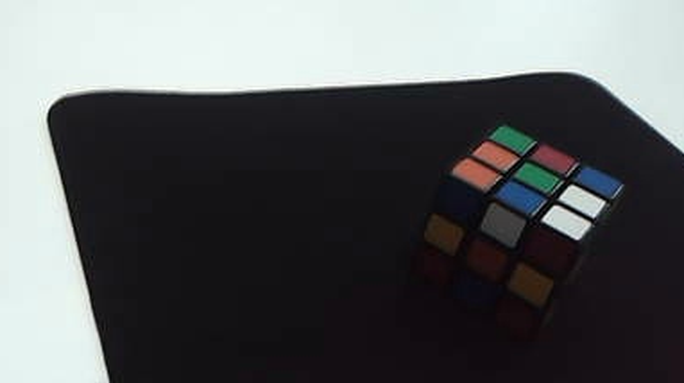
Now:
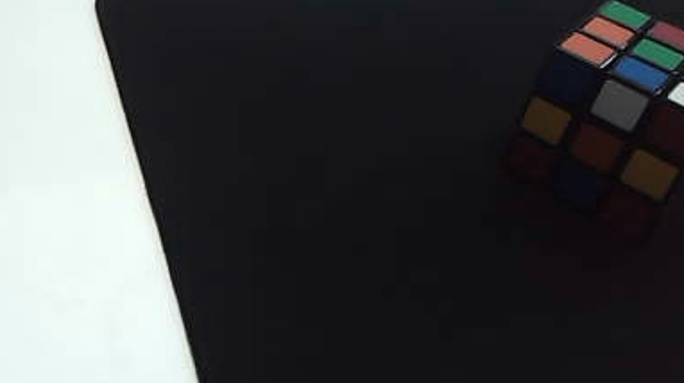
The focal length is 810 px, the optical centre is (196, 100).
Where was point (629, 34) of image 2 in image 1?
[514, 159]
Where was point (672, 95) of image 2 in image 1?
[545, 218]
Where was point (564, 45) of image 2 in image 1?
[455, 171]
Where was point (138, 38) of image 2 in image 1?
[86, 153]
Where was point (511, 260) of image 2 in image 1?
[414, 364]
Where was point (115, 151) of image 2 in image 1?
[63, 267]
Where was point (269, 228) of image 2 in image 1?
[201, 339]
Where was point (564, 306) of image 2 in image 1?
out of view
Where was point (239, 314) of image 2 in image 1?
out of view
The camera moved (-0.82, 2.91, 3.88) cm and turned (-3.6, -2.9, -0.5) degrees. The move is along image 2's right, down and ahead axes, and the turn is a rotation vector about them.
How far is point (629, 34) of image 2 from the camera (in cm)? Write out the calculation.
Same point in image 1: (514, 159)
Lens distortion: small
Without the rotation = (514, 159) rotated by (3.6, 2.9, 0.5) degrees = (561, 112)
Shift in y = 112 - 34 = 78 px
Pixels from centre = 112 - 100 = 12 px
Depth = (focal length × move down - pixels from centre × move ahead) / shift = (810 × 2.91 - 12 × 3.88) / 78 = (2357.1 - 46.56) / 78 = 2310.54 / 78 = 29.6 cm
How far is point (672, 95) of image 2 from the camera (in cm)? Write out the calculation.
Same point in image 1: (545, 218)
Lens distortion: small
Without the rotation = (545, 218) rotated by (3.6, 2.9, 0.5) degrees = (591, 172)
Shift in x = 591 - 672 = -81 px
Pixels from centre = 591 - 196 = 395 px
Depth = (focal length × move right - pixels from centre × move ahead) / shift = (810 × (-0.82) - 395 × 3.88) / (-81) = (-664.2 - 1532.6) / (-81) = -2196.8 / (-81) = 27.1 cm
